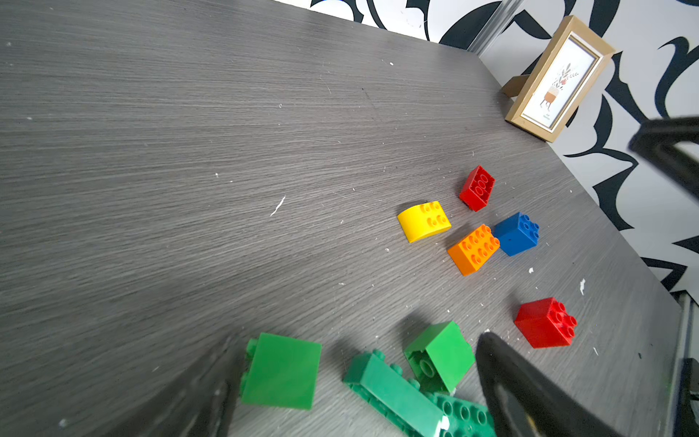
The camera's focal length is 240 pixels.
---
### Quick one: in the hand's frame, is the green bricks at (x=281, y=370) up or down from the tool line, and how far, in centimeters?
down by 5.0 cm

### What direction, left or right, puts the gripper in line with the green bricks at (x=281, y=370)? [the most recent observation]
left

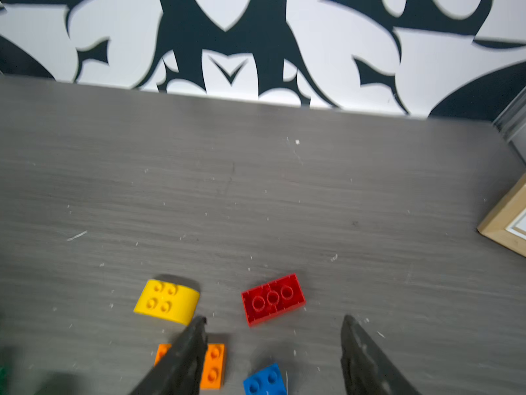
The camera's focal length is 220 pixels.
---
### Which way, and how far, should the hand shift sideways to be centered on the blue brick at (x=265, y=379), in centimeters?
left by 1.0 cm

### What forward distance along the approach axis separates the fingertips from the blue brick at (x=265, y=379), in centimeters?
4.2 cm

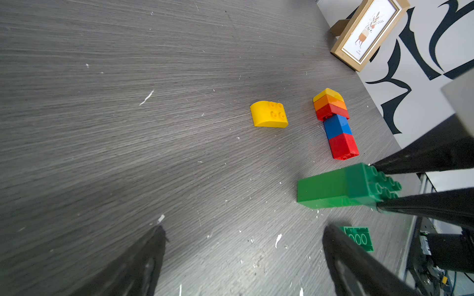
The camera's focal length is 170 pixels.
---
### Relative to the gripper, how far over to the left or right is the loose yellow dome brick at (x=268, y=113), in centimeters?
right by 4.0 cm

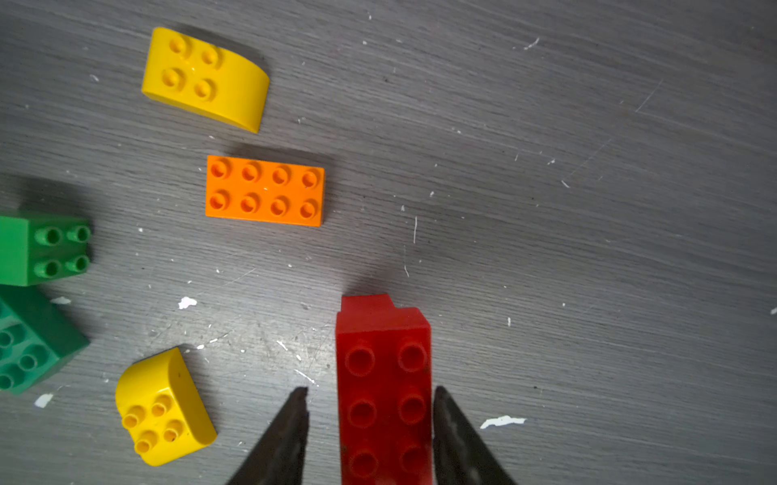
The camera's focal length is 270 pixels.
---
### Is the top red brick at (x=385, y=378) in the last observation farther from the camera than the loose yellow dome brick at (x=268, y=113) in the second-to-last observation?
no

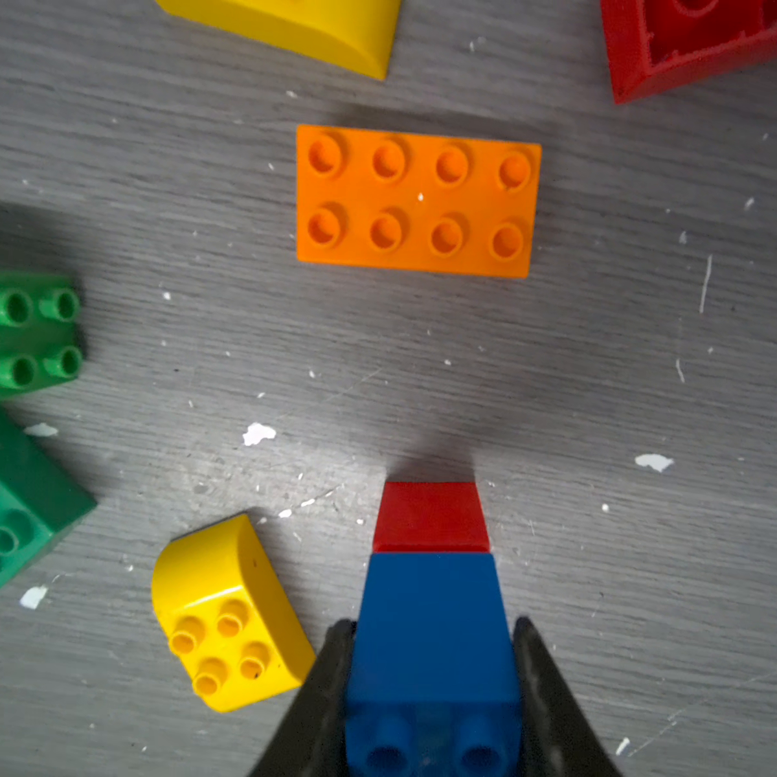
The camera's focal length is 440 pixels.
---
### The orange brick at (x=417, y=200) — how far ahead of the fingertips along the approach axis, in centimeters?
5.5 cm

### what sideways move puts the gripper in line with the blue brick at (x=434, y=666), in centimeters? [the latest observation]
left by 0.1 cm

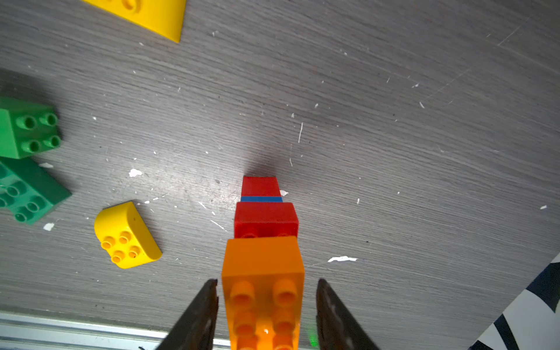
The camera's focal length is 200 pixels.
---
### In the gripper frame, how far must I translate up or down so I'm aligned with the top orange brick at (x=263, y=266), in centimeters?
up by 2.7 cm

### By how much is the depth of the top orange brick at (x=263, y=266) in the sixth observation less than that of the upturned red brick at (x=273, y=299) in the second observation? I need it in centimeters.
15.7 cm

